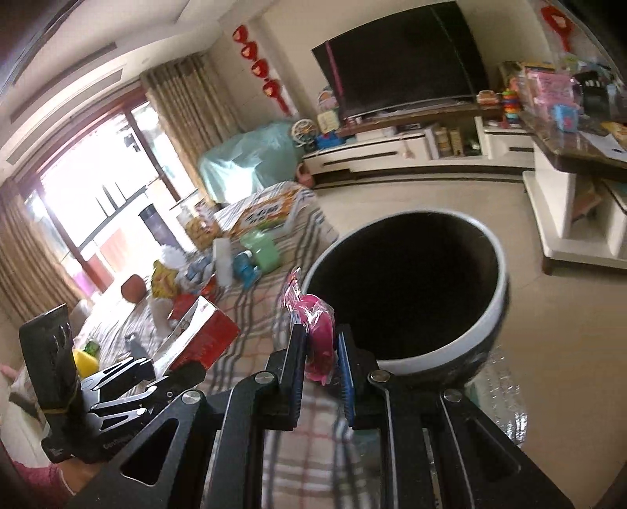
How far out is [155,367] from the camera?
0.17m

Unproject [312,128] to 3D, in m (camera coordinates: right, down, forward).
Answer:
(-0.044, -1.257, 1.896)

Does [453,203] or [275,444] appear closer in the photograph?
[275,444]

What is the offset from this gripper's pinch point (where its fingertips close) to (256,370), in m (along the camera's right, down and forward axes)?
(-0.062, 0.064, 0.089)

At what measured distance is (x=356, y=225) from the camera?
1372 mm

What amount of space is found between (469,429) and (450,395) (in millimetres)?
15

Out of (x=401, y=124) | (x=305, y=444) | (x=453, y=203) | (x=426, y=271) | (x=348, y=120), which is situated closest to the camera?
(x=305, y=444)

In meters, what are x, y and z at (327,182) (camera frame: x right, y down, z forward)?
(0.083, -0.781, 2.081)

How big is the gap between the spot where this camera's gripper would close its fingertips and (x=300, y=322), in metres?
0.01

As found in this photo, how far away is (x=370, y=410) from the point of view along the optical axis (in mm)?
65

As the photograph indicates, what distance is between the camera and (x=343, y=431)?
17.2 cm

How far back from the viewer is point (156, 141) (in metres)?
2.24

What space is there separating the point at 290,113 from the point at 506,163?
76.46 inches

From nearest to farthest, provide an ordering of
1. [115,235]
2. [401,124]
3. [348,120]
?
[401,124] < [348,120] < [115,235]

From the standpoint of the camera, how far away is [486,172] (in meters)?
1.14

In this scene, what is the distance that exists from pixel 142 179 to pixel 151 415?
3893 millimetres

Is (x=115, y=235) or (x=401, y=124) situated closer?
(x=401, y=124)

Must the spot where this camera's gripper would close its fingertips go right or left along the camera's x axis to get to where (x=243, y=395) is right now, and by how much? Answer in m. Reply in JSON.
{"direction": "left", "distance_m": 0.024}

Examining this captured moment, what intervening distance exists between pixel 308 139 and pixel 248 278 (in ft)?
6.47

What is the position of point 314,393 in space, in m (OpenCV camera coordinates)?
(-0.003, 0.104, 0.183)

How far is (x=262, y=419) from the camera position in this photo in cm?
6.2

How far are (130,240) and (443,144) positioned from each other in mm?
3900

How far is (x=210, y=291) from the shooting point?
1.144ft

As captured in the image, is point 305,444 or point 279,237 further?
point 279,237

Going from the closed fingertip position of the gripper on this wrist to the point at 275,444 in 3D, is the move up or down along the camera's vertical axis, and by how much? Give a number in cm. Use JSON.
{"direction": "down", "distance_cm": 10.2}

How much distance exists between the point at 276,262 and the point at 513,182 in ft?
4.84

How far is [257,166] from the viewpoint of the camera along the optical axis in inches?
72.16
